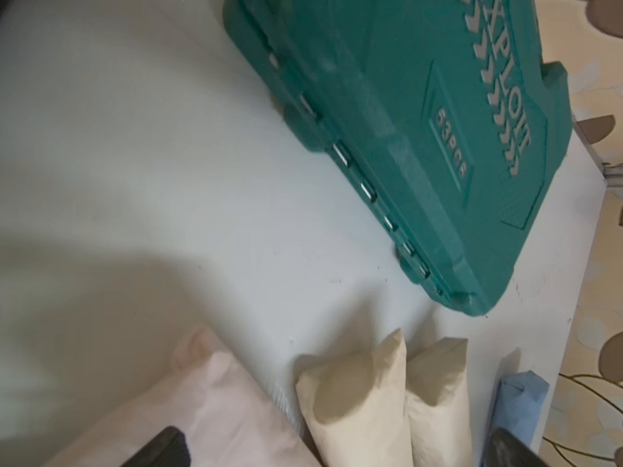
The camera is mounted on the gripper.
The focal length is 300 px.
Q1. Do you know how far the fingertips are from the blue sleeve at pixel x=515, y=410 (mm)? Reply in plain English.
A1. The straight-line distance between the gripper tips and the blue sleeve at pixel x=515, y=410 is 389 millimetres.

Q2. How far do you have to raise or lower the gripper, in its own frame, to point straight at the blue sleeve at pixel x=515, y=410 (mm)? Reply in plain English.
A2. The gripper's vertical error to the blue sleeve at pixel x=515, y=410, expressed in its own frame, is 235 millimetres down.

